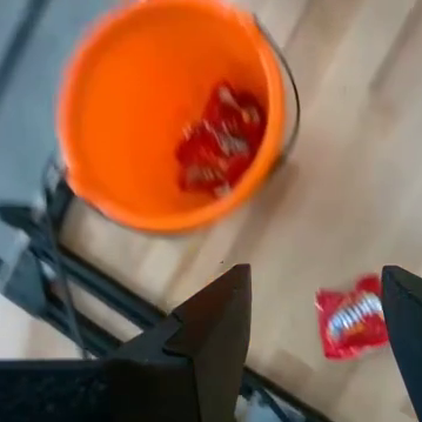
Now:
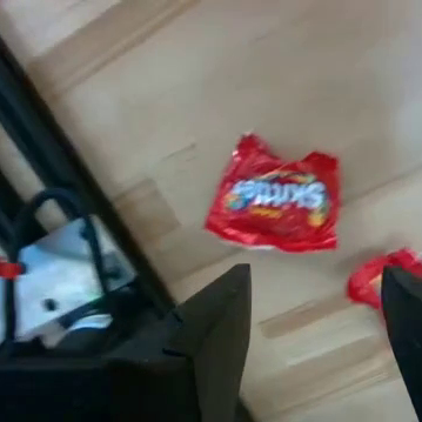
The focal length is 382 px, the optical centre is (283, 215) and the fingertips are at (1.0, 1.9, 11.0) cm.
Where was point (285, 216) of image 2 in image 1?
[367, 324]
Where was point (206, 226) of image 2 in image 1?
[327, 357]
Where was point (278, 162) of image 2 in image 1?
[343, 296]
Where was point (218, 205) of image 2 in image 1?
[326, 341]
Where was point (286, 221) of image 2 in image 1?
[369, 326]
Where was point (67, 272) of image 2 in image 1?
out of view
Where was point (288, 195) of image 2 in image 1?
[359, 311]
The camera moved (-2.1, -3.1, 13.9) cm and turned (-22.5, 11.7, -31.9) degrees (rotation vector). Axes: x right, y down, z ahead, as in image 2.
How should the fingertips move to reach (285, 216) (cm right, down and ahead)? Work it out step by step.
Match in image 1: (367, 324)
Lens distortion: small
Without the rotation = (367, 324) rotated by (22.5, -11.7, 31.9) degrees = (263, 183)
Disparity in y = 183 - 216 = -33 px
Pixels from centre = 183 - 215 = -32 px
Depth = (focal length * move down - pixels from centre * move ahead) / disparity = (382 * (-3.1) - (-32) * 13.9) / (-33) = (-1184.2 - (-444.8)) / (-33) = -739.4 / (-33) = 22.4 cm
Right of the camera = (x - centre x) * depth / focal length = (285 - 283) * 22.4 / 382 = 0.1 cm
Down from the camera = (y - centre y) * depth / focal length = (216 - 215) * 22.4 / 382 = 0.1 cm
From the fingertips = (right, down, depth) - fingertips = (0.1, 0.1, 22.4) - (1.0, 1.9, 11.0) = (-0.9, -1.8, 11.4) cm
Between the fingers? no
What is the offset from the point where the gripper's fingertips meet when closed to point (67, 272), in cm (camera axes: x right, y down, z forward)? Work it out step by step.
Match in image 1: out of view, so can't triangulate
Depth ≈ 24.3 cm
Right of the camera = (x - centre x) * depth / focal length = (67 - 283) * 24.3 / 382 = -13.7 cm
Down from the camera = (y - centre y) * depth / focal length = (272 - 215) * 24.3 / 382 = 3.6 cm
From the fingertips = (right, down, depth) - fingertips = (-13.7, 3.6, 24.3) - (1.0, 1.9, 11.0) = (-14.7, 1.7, 13.3) cm
Between the fingers? no
